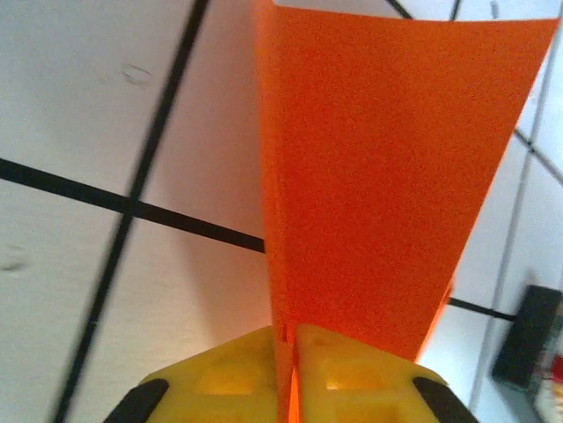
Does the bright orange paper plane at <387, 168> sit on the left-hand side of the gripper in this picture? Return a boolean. False
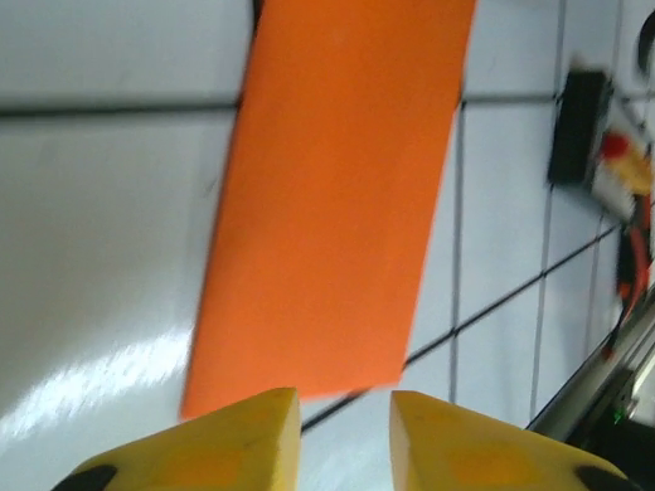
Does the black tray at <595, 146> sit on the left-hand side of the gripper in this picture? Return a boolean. False
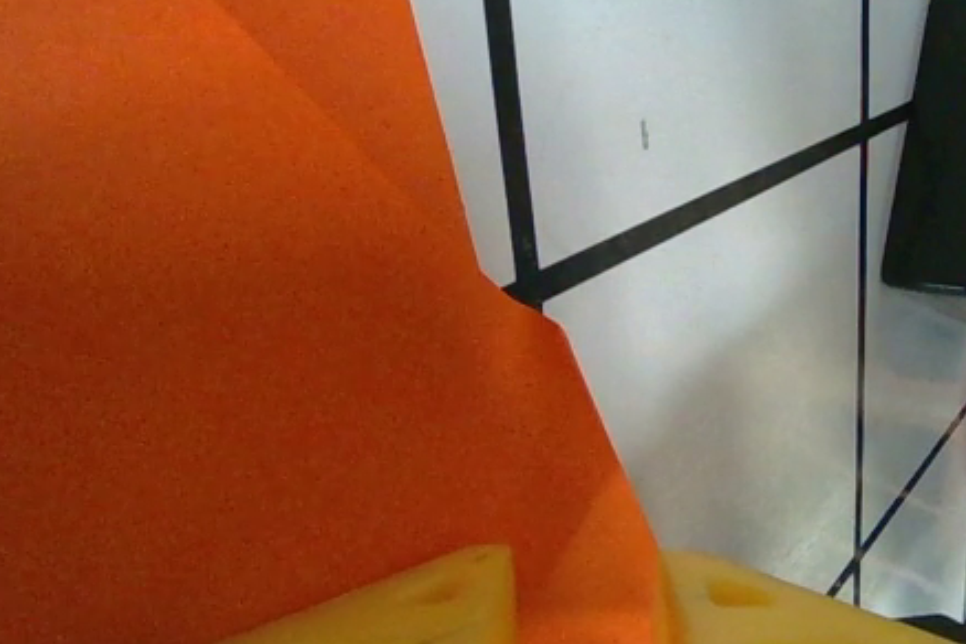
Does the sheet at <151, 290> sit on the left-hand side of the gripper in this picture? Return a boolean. True
